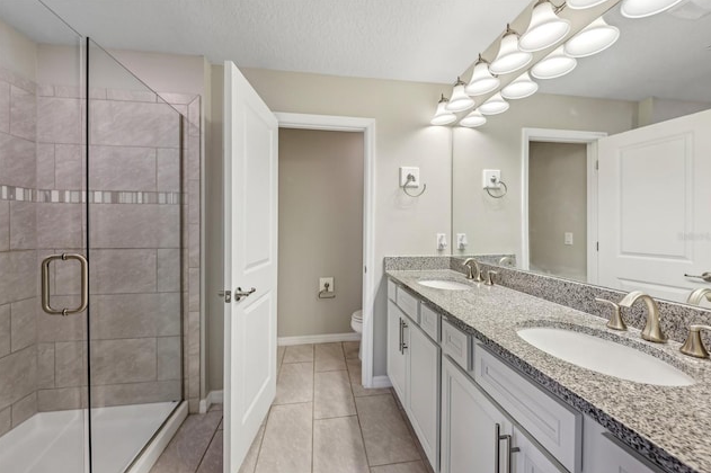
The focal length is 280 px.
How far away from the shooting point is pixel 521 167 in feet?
5.32

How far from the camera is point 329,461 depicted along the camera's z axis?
146cm

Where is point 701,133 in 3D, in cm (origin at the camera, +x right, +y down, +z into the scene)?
(97, -29, 78)

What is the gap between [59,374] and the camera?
64.6 inches

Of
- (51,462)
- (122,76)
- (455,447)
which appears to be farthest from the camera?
(122,76)

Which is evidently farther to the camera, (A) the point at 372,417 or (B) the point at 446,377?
(A) the point at 372,417

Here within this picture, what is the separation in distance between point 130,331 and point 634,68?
2.79m

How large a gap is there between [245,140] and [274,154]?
45 centimetres

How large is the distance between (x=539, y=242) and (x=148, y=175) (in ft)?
7.68

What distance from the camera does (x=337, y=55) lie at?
73.2 inches

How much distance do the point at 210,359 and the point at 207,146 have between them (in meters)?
1.49

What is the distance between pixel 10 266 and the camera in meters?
1.46

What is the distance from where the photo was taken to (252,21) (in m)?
1.58

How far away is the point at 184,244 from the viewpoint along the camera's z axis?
1885 mm

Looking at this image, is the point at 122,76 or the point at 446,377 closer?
the point at 446,377

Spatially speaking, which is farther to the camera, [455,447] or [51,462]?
[51,462]

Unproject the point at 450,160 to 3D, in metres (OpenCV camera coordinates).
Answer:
(0.74, -0.60, 2.19)

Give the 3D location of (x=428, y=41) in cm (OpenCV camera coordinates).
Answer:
(45, -119, 170)

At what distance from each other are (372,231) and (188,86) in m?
1.59

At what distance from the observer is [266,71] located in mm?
2029

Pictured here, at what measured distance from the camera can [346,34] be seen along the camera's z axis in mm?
1654

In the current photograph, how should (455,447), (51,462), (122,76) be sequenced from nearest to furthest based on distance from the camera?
1. (455,447)
2. (51,462)
3. (122,76)

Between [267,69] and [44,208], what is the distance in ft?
5.23
